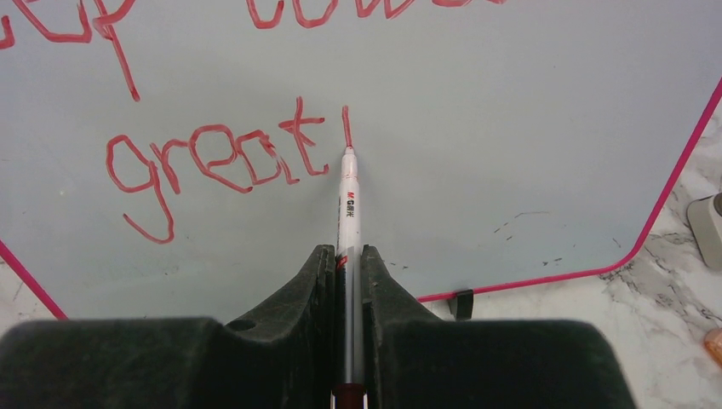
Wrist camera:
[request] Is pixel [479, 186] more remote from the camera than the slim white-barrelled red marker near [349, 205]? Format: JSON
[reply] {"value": true}
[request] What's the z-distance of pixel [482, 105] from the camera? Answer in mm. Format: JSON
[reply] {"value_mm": 194}
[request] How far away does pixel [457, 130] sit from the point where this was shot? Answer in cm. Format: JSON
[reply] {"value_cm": 20.1}
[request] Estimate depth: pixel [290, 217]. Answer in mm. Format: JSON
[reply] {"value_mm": 218}
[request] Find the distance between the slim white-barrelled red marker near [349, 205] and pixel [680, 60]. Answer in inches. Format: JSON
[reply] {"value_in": 7.7}
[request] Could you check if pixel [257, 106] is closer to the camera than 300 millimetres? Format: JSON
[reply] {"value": true}
